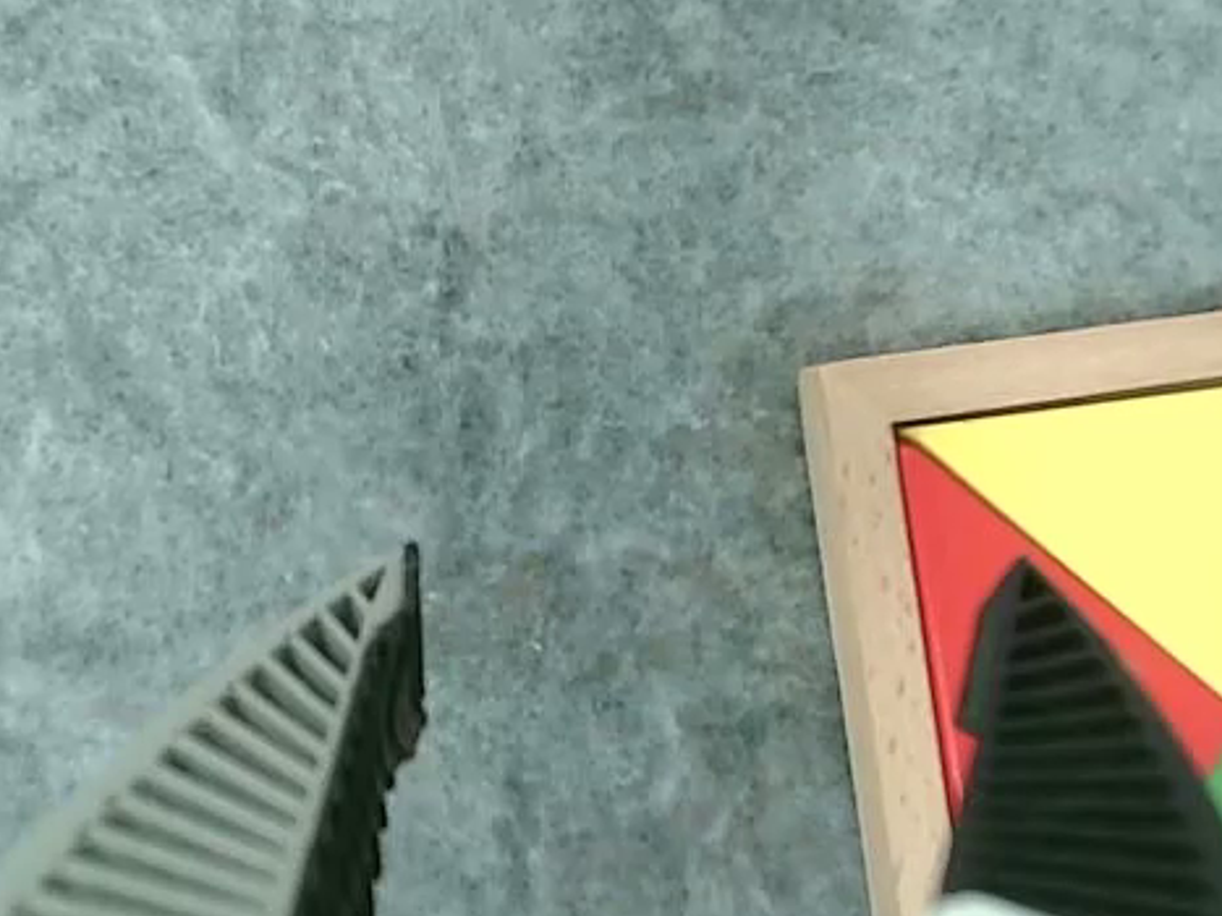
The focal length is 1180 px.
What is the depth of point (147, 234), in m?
0.160
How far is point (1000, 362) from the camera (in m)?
0.175
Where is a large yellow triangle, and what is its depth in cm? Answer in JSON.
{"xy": [1210, 509], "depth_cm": 17.9}
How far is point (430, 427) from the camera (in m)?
0.166
